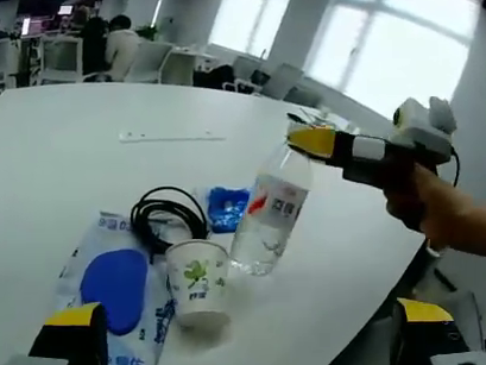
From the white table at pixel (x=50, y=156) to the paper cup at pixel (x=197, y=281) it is 414 millimeters.
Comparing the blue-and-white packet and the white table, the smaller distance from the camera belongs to the blue-and-white packet.
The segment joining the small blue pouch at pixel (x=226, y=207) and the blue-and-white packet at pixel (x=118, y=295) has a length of 233 millimeters.
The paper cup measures 56 millimeters across.
